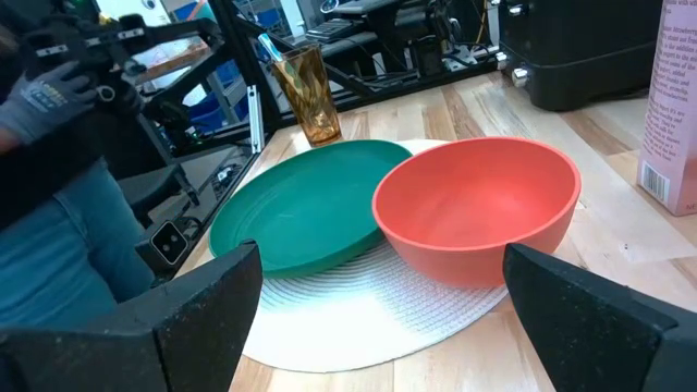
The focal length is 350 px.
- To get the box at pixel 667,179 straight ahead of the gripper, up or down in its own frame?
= down
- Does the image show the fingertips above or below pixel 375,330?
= above
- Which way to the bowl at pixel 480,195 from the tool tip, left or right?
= right
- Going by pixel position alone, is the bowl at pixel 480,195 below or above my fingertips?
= above
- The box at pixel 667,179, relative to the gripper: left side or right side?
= right
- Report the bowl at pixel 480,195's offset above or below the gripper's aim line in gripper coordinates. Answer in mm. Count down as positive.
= 58
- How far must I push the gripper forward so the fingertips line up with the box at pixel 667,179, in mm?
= 165
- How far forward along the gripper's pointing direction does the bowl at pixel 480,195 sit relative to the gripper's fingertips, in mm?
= 216
